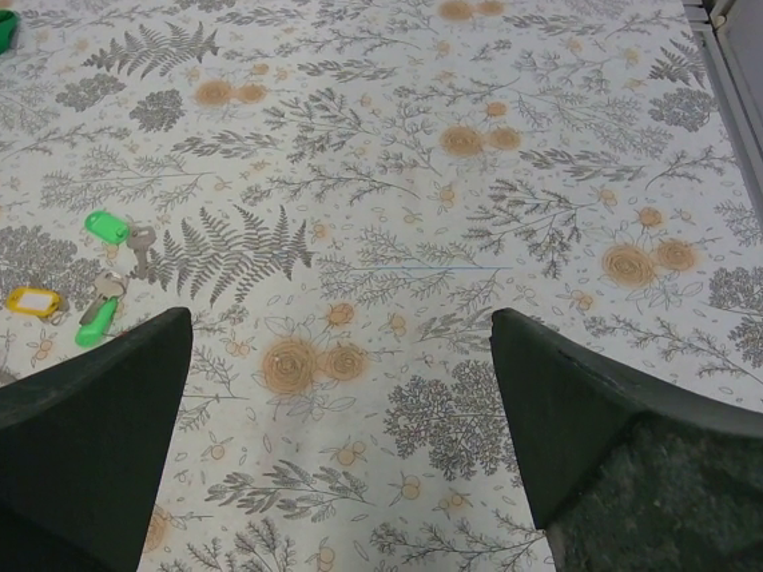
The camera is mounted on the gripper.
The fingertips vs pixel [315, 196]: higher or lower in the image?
lower
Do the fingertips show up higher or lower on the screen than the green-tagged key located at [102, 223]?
lower
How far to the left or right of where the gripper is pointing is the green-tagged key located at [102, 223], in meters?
left by 0.214 meters
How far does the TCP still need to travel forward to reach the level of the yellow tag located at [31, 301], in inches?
6.4 inches
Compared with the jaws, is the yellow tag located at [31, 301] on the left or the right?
left
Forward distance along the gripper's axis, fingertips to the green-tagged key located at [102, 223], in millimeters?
237 millimeters
